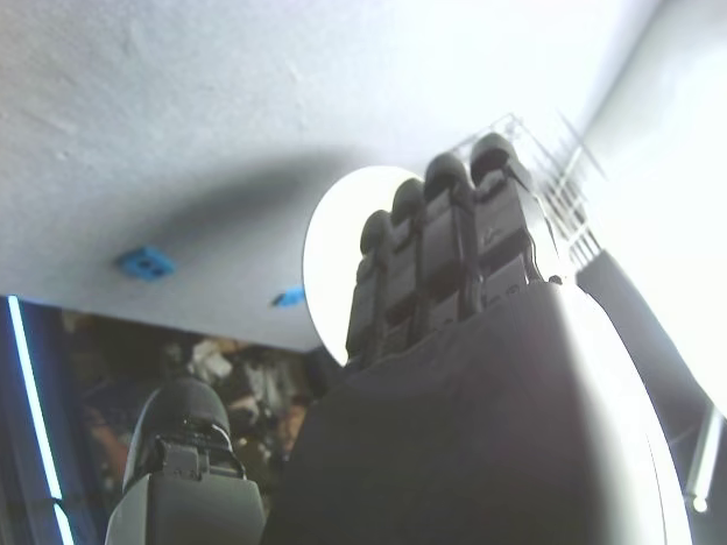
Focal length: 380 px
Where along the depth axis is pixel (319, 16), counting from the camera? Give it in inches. 8.8 inches
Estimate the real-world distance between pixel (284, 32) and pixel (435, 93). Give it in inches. 5.7 inches
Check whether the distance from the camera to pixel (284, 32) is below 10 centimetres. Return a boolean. False
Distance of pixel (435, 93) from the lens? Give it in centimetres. 32.3 centimetres
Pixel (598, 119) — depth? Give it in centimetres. 50.2 centimetres
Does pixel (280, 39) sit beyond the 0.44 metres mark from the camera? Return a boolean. False
